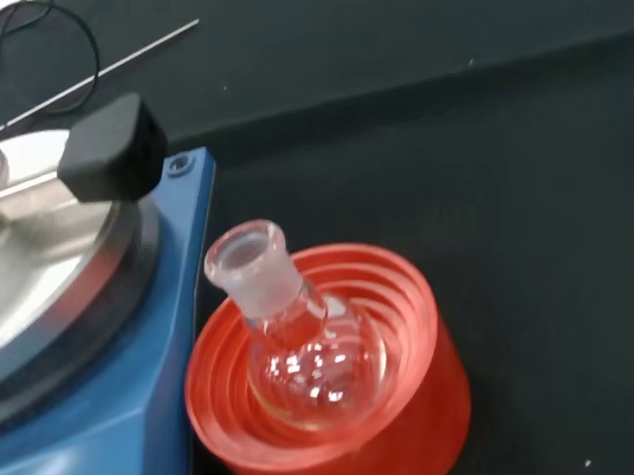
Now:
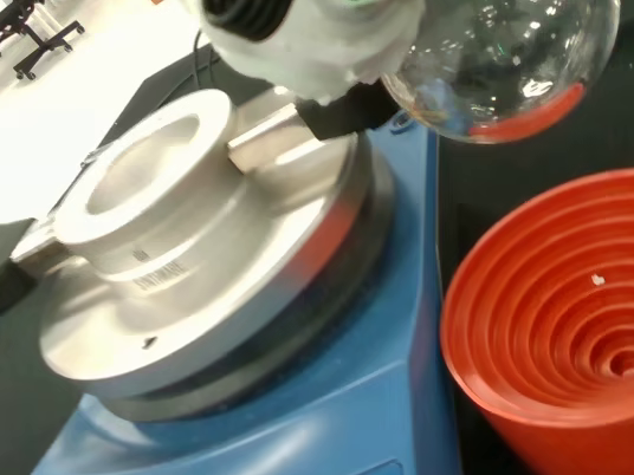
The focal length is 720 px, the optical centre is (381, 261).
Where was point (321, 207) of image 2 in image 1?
[76, 265]
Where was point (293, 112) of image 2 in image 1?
[56, 177]
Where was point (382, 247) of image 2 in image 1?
[141, 295]
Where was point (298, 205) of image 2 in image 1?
[57, 258]
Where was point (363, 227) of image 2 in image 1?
[122, 278]
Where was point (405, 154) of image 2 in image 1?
[177, 200]
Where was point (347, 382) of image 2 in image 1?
[91, 425]
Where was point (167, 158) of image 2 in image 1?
out of view
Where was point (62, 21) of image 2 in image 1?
out of view
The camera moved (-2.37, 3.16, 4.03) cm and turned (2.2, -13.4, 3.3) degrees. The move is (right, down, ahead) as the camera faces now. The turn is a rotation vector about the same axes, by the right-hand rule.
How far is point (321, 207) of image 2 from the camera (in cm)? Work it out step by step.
In image 1: (76, 265)
Lens distortion: small
With the camera's turn undone = (76, 265) rotated by (-2.2, 13.4, -3.3) degrees = (261, 303)
Shift in y = 303 - 207 = 96 px
Pixels from centre = 303 - 261 = 42 px
Depth = (focal length * move down - pixels from centre * move ahead) / shift = (720 * 3.16 - 42 * 4.03) / 96 = (2275.2 - 169.26) / 96 = 2105.94 / 96 = 21.9 cm
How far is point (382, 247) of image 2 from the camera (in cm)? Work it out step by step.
In image 1: (141, 295)
Lens distortion: small
With the camera's turn undone = (141, 295) rotated by (-2.2, 13.4, -3.3) degrees = (320, 329)
Shift in y = 329 - 247 = 82 px
Pixels from centre = 329 - 261 = 68 px
Depth = (focal length * move down - pixels from centre * move ahead) / shift = (720 * 3.16 - 68 * 4.03) / 82 = (2275.2 - 274.04) / 82 = 2001.16 / 82 = 24.4 cm
